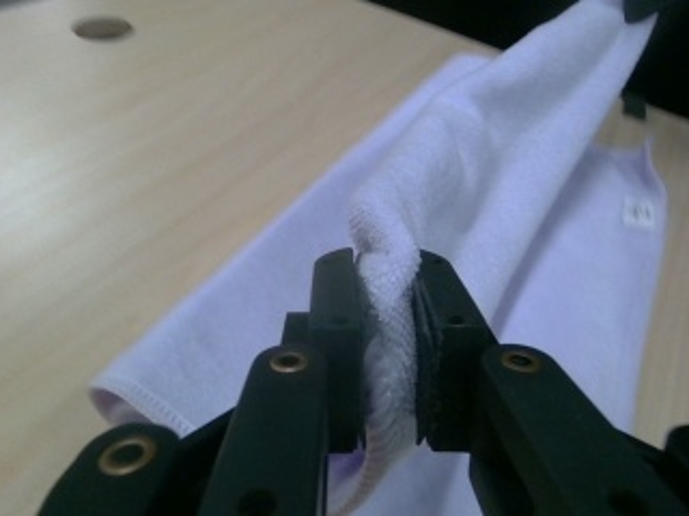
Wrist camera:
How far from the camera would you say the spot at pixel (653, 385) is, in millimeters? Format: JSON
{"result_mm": 238}
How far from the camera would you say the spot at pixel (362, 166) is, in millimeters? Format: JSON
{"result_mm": 313}
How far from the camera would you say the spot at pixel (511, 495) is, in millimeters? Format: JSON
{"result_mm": 65}
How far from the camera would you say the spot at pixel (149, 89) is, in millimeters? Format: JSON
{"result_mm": 354}
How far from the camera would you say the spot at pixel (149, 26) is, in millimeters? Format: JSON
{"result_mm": 421}
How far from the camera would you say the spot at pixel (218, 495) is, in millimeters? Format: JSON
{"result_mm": 47}
